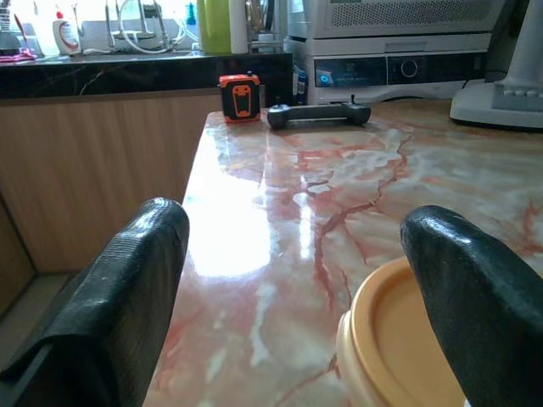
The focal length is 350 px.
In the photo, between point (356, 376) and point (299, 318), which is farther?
point (299, 318)

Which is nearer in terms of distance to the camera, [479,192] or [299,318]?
[299,318]

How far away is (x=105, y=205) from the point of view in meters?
1.164

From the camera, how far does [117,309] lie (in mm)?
58

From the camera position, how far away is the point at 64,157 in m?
1.086

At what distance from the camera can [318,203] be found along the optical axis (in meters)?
0.404

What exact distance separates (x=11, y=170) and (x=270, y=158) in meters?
0.996

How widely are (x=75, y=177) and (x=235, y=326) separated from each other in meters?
1.088

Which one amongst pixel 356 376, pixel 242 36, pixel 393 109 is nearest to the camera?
pixel 356 376

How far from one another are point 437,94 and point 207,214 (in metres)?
0.892

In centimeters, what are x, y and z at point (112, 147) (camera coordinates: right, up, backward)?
(-52.4, 17.9, -108.9)

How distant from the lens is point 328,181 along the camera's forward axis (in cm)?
45.8

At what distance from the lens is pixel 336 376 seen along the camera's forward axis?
208mm

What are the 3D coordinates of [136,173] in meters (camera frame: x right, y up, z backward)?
(-0.464, 0.098, -1.130)

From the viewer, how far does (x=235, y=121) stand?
0.737m

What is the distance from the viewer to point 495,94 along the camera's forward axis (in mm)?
657

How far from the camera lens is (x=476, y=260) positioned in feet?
0.235

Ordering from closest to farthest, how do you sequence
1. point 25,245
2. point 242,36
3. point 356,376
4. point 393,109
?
1. point 356,376
2. point 393,109
3. point 242,36
4. point 25,245

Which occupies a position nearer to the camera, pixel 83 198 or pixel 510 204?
pixel 510 204

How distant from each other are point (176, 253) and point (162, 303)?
0.049ft

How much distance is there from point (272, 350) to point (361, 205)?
0.728ft

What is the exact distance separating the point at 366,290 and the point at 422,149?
17.22 inches

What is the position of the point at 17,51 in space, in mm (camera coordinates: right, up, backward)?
(-920, 540, -1203)
